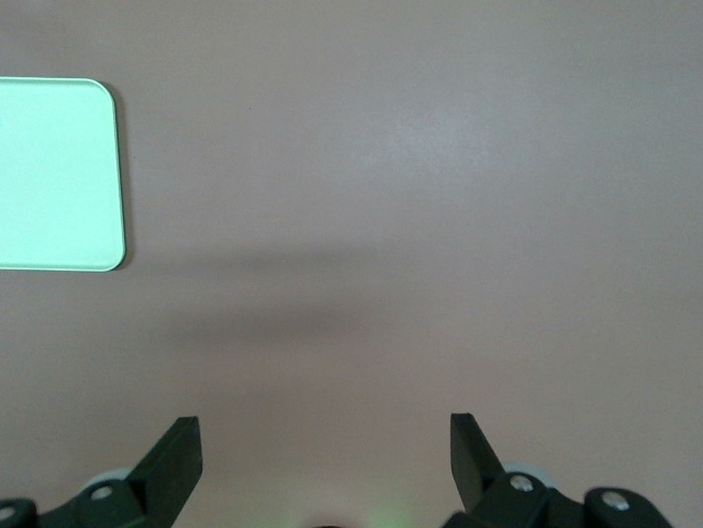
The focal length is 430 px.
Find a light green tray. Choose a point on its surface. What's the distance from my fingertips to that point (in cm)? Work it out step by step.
Where the fingertips would meet: at (326, 420), depth ~ 16.4 cm
Light green tray: at (59, 165), depth ~ 59.9 cm
Forward = object depth - fingertip depth = 59.9 - 16.4 = 43.5 cm
Right of the fingertips ~ -40.8 cm
Down from the fingertips ~ -20.2 cm
Distance = sqrt(forward**2 + right**2 + down**2) = sqrt(43.5**2 + (-40.8)**2 + (-20.2)**2) = 63.0 cm
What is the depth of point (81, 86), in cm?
57.8
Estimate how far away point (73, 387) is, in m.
0.667
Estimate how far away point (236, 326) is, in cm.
63.9
